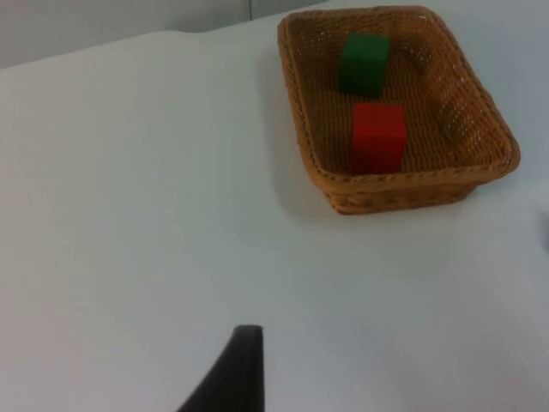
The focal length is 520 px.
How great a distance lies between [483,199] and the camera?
526 millimetres

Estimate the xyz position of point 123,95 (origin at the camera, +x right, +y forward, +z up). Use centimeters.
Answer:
(-18.4, 63.3, 14.4)

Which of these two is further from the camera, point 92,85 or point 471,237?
point 92,85

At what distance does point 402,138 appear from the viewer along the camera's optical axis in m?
0.492

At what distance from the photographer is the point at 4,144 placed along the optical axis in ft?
1.892

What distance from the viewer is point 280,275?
46.7cm

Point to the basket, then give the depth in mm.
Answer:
(403,184), 453 mm

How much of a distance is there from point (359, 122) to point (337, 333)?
0.203 metres

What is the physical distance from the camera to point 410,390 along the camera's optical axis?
401mm

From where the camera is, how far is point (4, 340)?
1.401 feet

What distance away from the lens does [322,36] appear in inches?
25.34

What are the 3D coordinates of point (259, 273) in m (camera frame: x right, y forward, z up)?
(-0.016, 0.469, -0.051)

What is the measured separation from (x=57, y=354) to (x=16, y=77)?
1.298ft

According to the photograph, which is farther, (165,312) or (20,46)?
(20,46)

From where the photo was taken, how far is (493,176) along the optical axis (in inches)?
18.00

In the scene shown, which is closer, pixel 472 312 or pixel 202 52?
pixel 472 312

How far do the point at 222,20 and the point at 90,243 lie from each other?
1.361ft

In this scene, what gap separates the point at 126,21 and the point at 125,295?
1.350 ft
